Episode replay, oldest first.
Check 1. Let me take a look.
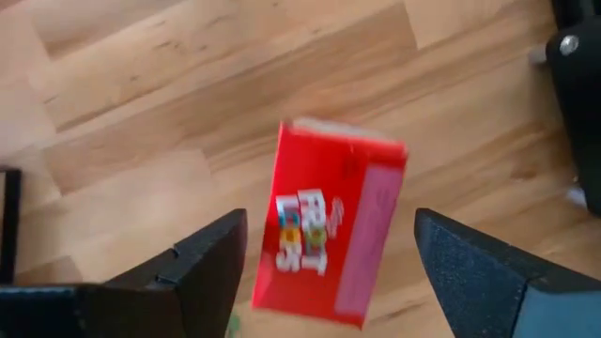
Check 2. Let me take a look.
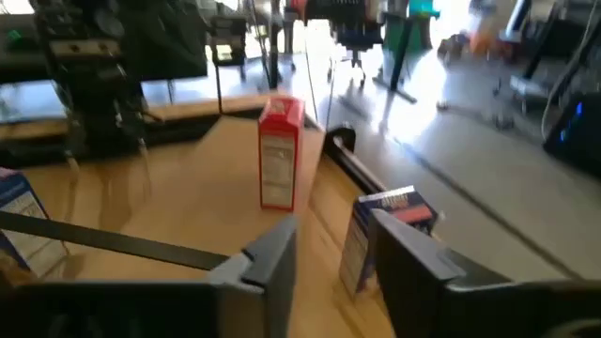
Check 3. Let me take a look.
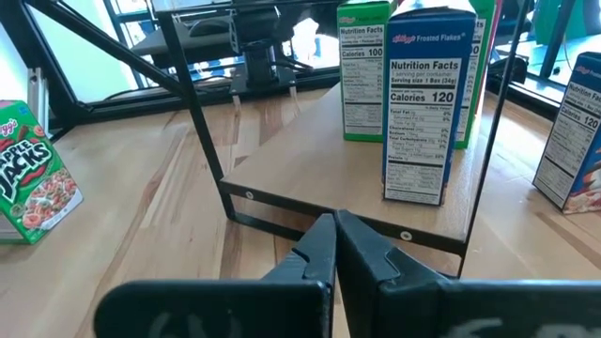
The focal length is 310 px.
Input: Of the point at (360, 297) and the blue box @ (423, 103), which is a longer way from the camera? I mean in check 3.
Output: blue box @ (423, 103)
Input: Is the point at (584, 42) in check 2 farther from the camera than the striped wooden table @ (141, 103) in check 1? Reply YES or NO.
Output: YES
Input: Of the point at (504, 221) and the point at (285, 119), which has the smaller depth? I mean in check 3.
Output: point at (504, 221)
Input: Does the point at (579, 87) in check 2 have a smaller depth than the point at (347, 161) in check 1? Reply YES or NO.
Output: NO
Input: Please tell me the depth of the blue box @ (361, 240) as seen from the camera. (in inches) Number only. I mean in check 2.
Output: 11.6
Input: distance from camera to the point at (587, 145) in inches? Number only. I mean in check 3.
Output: 8.7
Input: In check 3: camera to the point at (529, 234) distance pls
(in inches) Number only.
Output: 9.4
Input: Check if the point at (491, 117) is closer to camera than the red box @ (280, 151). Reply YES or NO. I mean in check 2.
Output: NO
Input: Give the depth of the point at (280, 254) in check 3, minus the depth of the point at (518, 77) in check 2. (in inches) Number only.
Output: -129.9
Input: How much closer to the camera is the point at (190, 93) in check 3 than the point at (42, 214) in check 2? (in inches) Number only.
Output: 3.6
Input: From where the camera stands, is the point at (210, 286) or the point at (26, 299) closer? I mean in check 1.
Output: point at (26, 299)
